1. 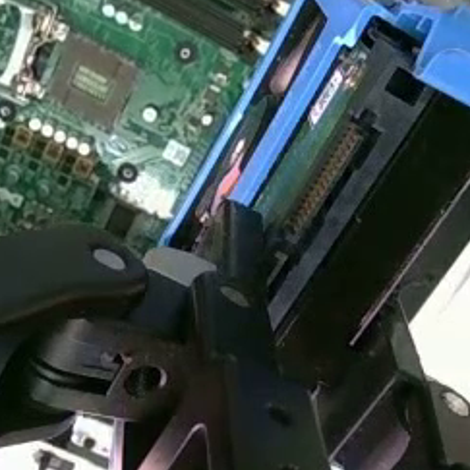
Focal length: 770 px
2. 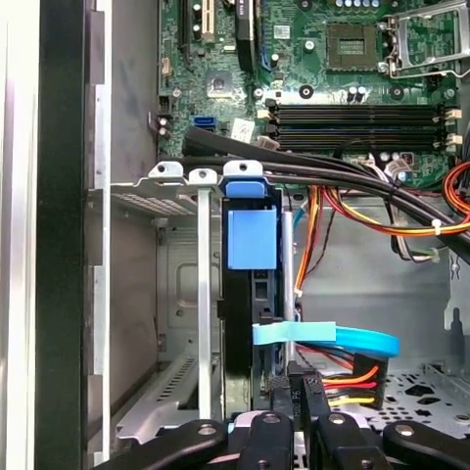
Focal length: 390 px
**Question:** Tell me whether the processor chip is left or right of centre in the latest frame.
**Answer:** right

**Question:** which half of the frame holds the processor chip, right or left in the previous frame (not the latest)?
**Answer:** left

